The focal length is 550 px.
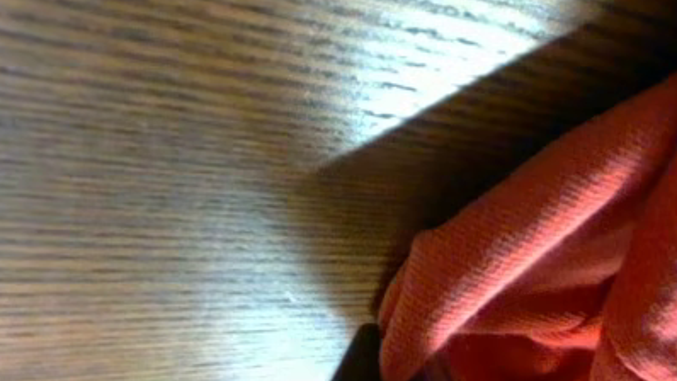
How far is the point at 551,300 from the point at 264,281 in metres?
0.047

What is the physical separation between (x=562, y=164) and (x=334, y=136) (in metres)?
0.030

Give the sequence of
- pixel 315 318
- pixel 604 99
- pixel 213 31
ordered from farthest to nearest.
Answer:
pixel 315 318, pixel 604 99, pixel 213 31

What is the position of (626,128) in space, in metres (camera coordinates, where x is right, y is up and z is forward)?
(0.037, 0.008, 0.067)

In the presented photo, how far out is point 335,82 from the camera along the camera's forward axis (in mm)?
60

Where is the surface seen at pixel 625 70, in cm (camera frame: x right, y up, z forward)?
(3.9, 1.6, 7.0)

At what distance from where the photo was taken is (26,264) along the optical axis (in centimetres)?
6.9

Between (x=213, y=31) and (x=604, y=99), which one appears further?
(x=604, y=99)

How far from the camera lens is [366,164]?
71 millimetres

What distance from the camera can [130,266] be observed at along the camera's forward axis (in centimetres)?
7.4

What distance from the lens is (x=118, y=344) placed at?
0.283 feet

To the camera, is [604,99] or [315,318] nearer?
[604,99]

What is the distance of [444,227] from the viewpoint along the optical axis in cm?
7.9

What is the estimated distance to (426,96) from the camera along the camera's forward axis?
0.065m

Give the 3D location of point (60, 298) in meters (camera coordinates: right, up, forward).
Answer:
(-0.035, -0.014, 0.075)

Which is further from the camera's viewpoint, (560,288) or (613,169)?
(560,288)

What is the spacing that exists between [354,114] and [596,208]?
0.116 feet

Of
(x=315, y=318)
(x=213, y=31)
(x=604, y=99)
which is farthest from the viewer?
(x=315, y=318)

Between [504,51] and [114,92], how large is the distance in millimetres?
42

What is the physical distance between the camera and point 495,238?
0.241ft

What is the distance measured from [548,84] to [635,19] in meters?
0.013

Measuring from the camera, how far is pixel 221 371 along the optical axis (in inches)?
3.97

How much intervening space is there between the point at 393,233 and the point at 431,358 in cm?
1.9
